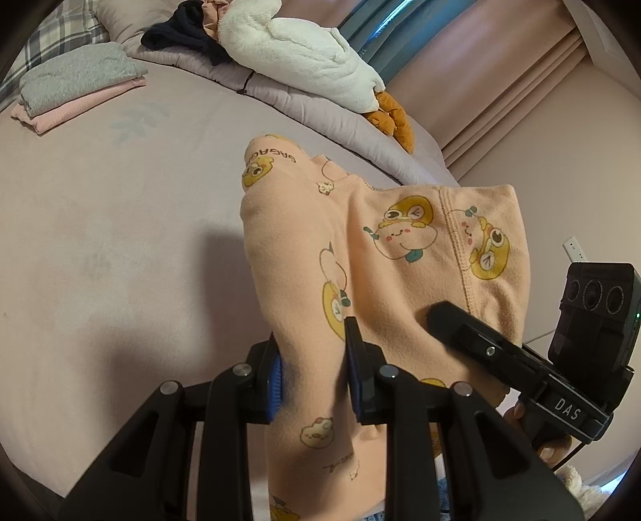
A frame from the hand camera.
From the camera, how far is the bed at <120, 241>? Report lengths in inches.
5.5 in

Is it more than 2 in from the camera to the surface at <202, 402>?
Yes

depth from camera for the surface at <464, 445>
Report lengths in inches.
1.7 in

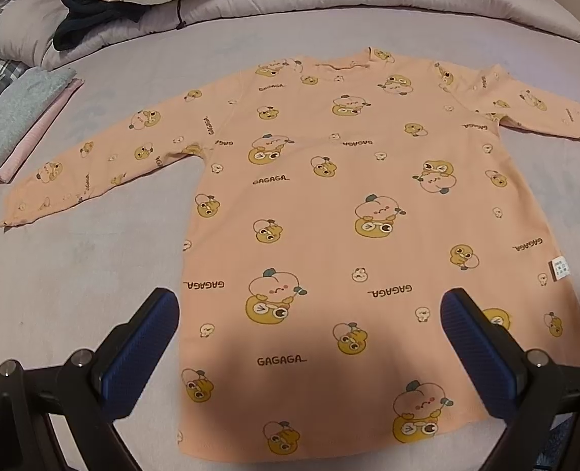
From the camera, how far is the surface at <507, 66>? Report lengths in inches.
14.2 in

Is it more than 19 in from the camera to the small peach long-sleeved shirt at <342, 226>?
No

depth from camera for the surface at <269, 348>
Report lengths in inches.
8.1 in

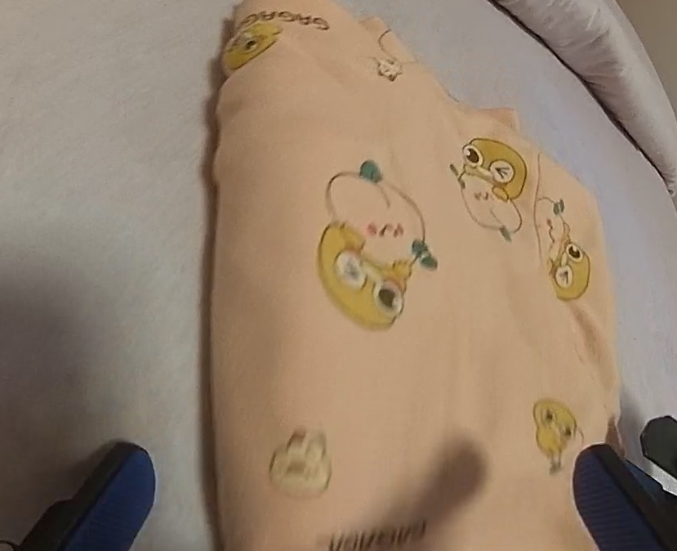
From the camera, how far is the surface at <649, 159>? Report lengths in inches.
24.2 in

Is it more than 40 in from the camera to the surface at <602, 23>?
No

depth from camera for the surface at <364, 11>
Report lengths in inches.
8.2 in

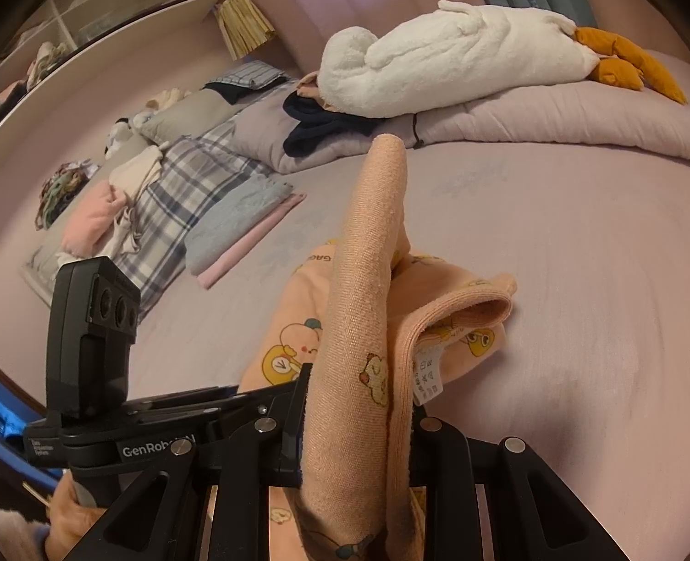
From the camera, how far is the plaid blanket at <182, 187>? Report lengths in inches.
24.0 in

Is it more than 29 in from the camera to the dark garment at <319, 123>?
No

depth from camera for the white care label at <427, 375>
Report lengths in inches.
4.6 in

